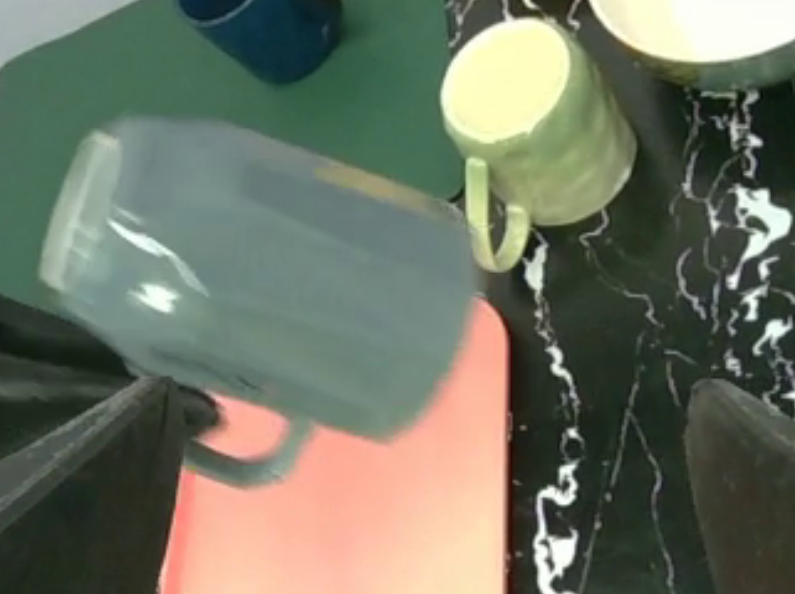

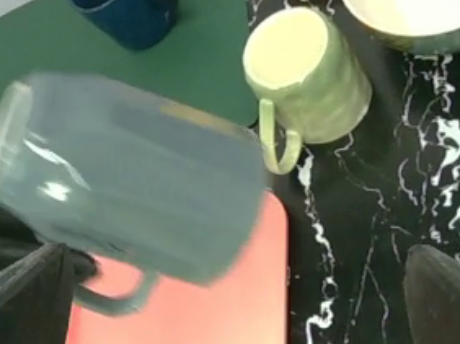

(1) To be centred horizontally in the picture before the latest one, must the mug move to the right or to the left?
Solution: left
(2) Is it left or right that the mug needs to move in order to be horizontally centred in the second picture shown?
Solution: left
